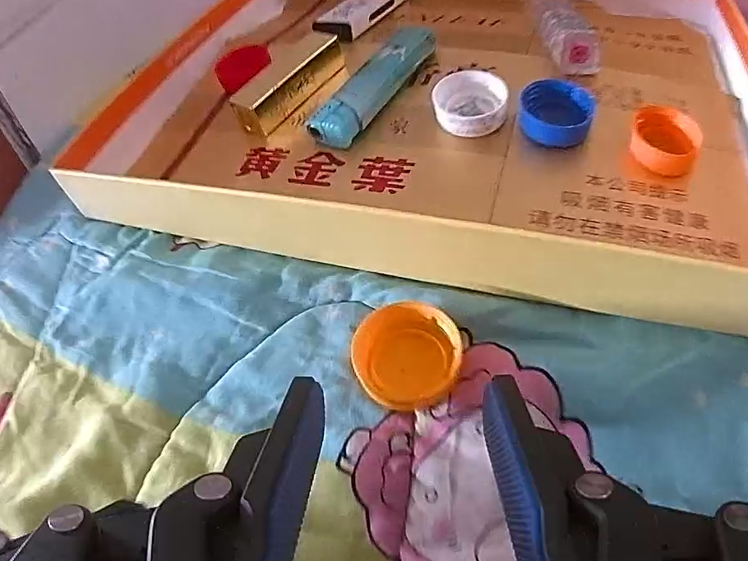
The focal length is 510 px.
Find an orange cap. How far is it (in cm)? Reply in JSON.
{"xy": [405, 351], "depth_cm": 14.1}
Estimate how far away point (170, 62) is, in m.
0.241
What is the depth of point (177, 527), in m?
0.065
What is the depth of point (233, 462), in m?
0.086
